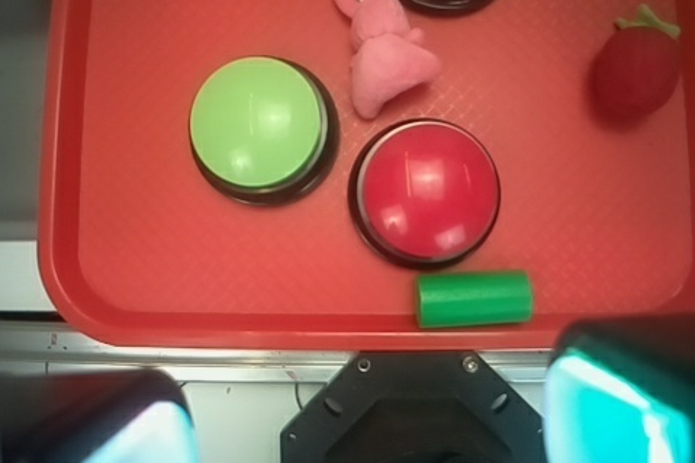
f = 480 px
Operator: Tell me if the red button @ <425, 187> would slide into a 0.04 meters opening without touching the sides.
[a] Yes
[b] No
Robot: b
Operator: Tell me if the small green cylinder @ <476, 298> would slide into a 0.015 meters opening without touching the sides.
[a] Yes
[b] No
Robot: b
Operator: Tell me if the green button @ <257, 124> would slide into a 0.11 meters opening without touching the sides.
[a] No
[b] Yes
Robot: b
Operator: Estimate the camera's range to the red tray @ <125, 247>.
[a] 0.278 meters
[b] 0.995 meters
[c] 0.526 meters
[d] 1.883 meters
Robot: a
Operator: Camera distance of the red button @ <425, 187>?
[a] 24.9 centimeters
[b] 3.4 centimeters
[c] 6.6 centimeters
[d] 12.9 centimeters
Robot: a
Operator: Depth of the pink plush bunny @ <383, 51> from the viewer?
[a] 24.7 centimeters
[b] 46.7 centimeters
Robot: a
